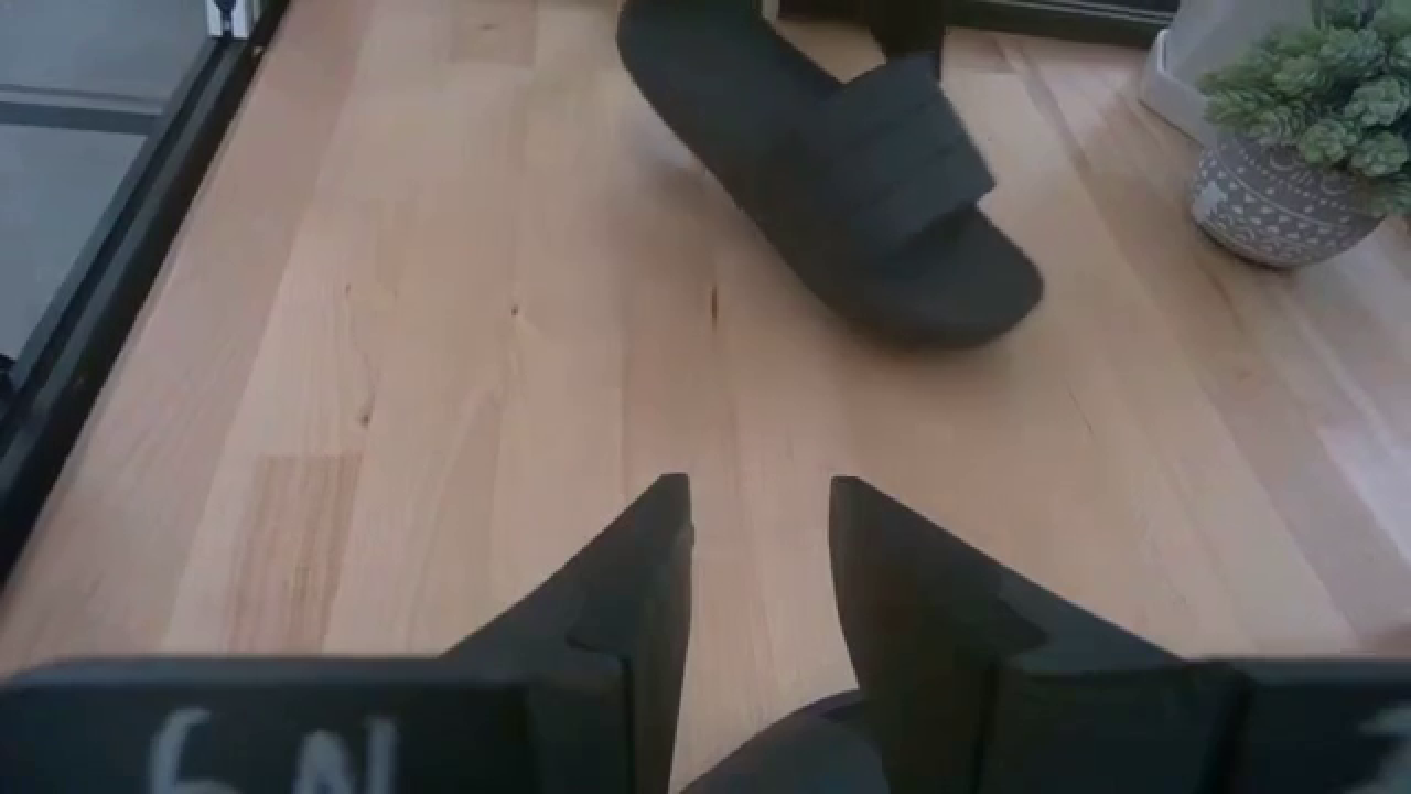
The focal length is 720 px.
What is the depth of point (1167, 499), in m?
0.304
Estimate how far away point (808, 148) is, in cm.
29.2
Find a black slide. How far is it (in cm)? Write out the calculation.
Location: (845, 162)
Edges: (754, 221), (933, 67)
Apparent size = √((933 − 754)² + (221 − 67)²) = 236 px
Actual size ≈ 9.8 cm
Depth = focal length × actual size ÷ apparent size = 720 × 9.8 ÷ 236 = 29.9 cm
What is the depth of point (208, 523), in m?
0.240
